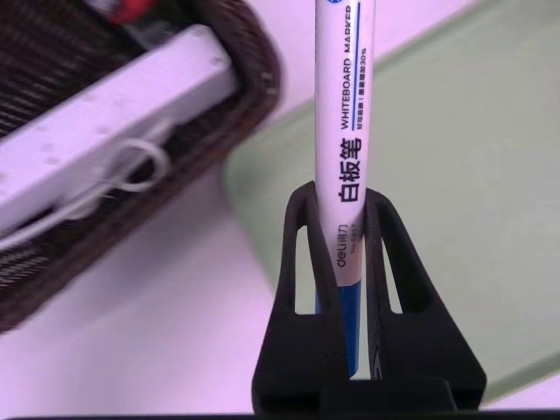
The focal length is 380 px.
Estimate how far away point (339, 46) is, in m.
0.093
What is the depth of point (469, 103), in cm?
29.4
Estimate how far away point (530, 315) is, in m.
0.280
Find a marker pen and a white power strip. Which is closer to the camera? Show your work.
Marker pen: pixel (345, 16), depth ≈ 9.1 cm
White power strip: pixel (52, 158), depth ≈ 27.4 cm
Compare the depths: 9.1 < 27.4
Answer: marker pen
